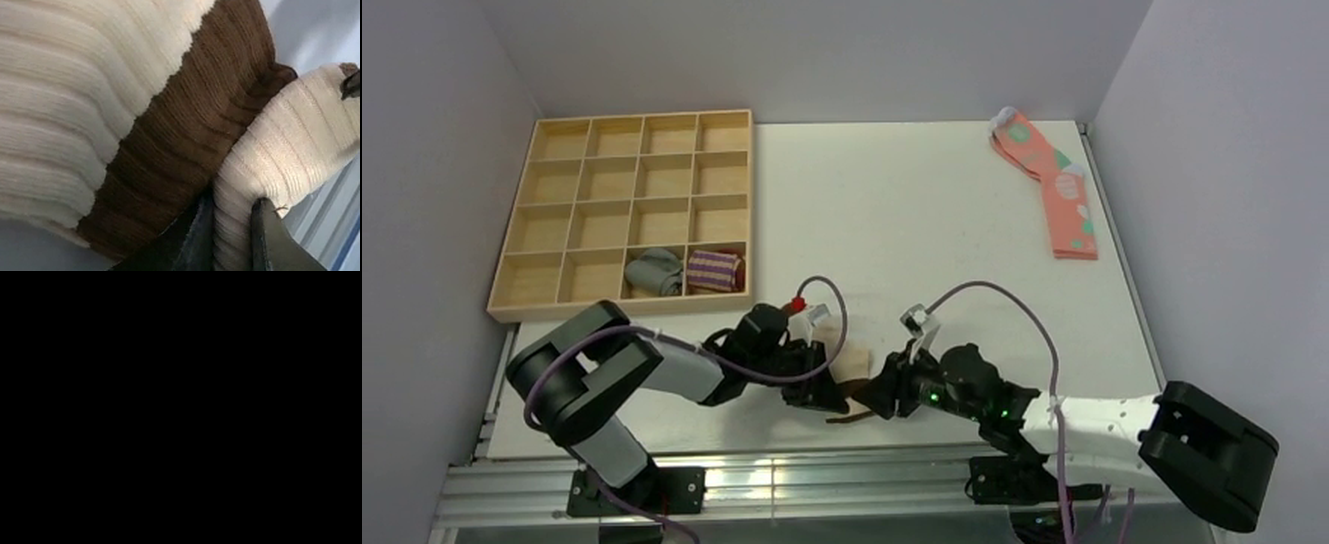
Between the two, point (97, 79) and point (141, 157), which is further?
point (141, 157)

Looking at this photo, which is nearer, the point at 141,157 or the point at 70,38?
the point at 70,38

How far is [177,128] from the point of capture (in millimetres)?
124

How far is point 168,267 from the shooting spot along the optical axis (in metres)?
0.090

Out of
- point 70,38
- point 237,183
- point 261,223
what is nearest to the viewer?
point 70,38

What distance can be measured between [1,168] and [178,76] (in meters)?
0.048

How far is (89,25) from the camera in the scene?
3.75 inches

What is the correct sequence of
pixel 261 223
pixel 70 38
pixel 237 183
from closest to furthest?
1. pixel 70 38
2. pixel 261 223
3. pixel 237 183

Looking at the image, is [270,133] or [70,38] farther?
[270,133]

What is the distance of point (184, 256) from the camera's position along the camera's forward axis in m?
0.095

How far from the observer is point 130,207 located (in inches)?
4.81

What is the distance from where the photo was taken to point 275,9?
162 millimetres

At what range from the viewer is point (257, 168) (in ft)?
0.447

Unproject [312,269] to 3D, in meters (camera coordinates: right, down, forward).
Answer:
(0.024, 0.024, 0.088)

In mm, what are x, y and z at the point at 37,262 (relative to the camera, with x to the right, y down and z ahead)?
(-32, 29, 117)

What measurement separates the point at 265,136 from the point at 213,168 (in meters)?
0.018

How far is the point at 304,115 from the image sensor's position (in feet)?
0.458

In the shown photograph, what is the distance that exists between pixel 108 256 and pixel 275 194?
0.156 feet

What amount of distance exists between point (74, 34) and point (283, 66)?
7.6 cm

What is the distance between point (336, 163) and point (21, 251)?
0.089 m

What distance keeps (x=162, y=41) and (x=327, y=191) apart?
0.148 meters

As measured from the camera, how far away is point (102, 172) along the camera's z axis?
4.46 inches

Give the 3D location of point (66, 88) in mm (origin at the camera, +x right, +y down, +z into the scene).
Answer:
(-20, -8, 94)
